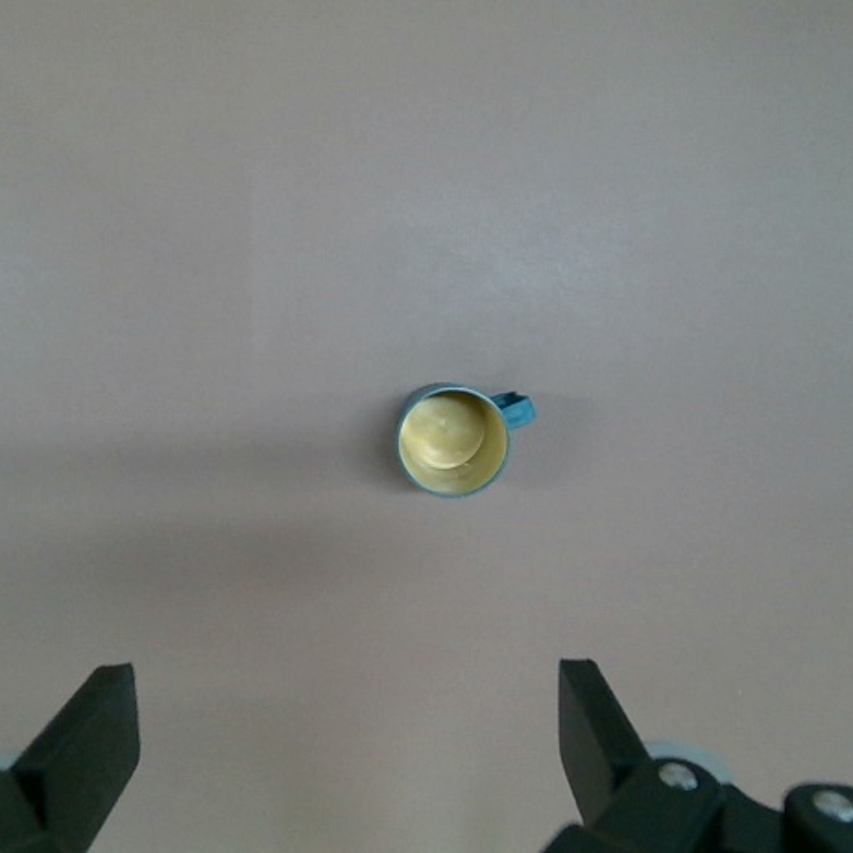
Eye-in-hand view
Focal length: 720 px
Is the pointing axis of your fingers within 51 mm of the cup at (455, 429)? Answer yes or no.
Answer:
No.
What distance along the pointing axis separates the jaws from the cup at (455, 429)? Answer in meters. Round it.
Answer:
0.43 m.
